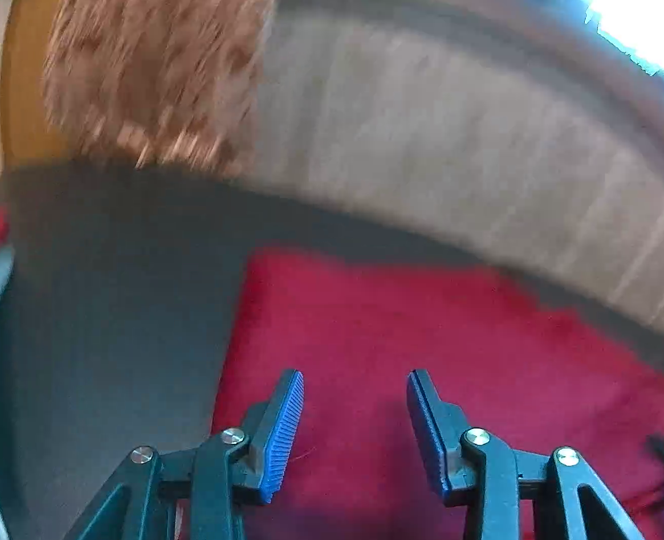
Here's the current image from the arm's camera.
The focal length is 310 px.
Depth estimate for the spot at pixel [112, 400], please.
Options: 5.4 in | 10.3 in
5.4 in

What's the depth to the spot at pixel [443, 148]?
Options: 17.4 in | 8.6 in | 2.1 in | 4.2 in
17.4 in

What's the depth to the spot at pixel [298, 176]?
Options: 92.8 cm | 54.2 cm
54.2 cm

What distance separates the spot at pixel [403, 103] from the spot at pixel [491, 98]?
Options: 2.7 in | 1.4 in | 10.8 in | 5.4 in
5.4 in

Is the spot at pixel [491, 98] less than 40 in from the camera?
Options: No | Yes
Yes

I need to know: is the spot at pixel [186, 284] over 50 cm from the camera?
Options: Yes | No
No

